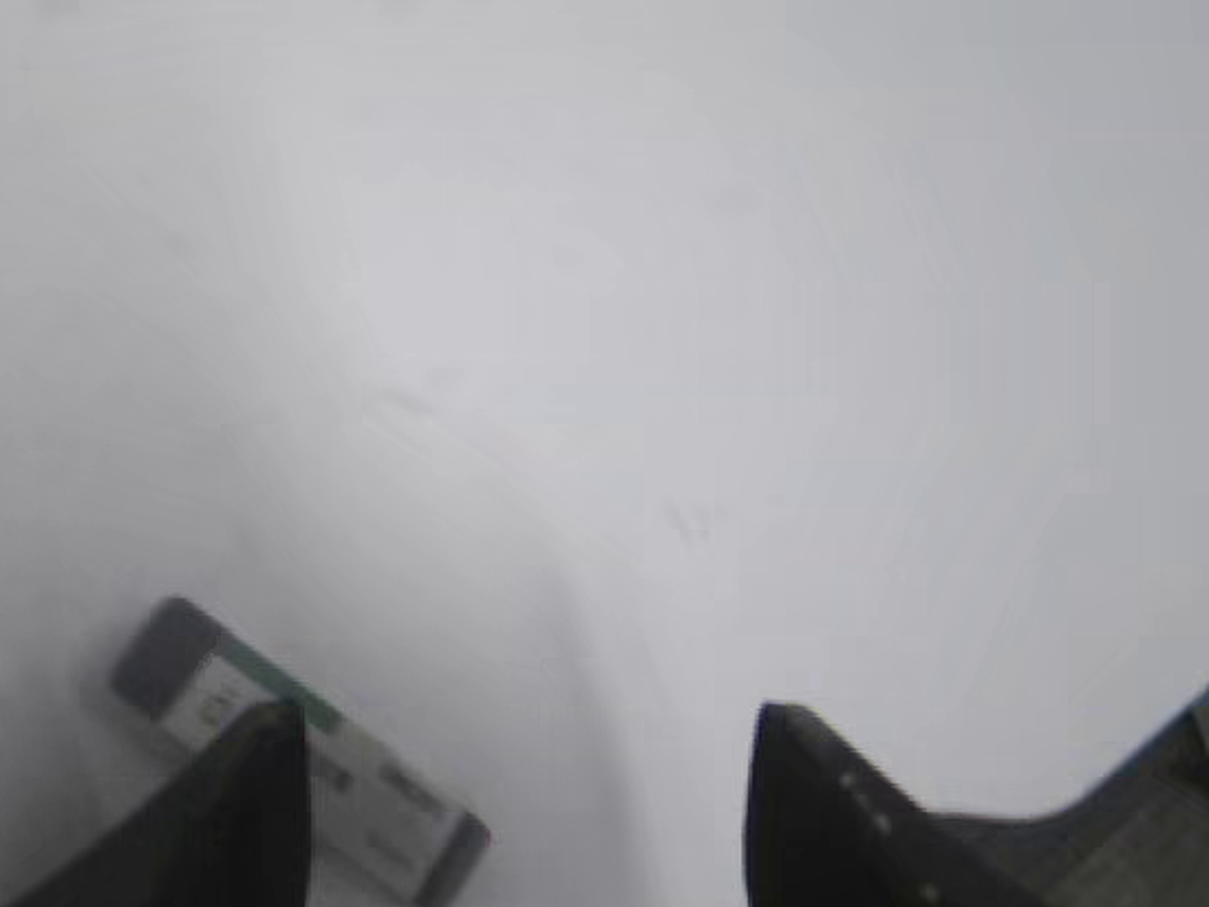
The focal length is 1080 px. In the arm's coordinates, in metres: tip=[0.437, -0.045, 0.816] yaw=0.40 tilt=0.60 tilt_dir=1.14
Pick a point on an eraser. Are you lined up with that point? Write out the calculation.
Eraser: at (376, 786)
Where the gripper would land, going straight down: (390, 739)
Gap right in the image ≈ -0.002 m
Gap up in the image ≈ -0.006 m
Image right, in the arm's axes = (cos(yaw), sin(yaw)) = (cos(0.40), sin(0.40)) = (0.921, 0.389)
Image up, in the arm's axes = (-sin(yaw), cos(yaw)) = (-0.389, 0.921)
Move = gap right × image right + gap up × image up = -0.002 × (0.921, 0.389) + (-0.006) × (-0.389, 0.921) = (0.000, -0.006) m
Target = tip + move = (0.437, -0.045) + (0.000, -0.006) = (0.437, -0.051) m
Length of the move = √(0.000² + (-0.006)²) = 0.006 m
Lined up (within 0.02 m)? 0.006 < 0.02, so yes
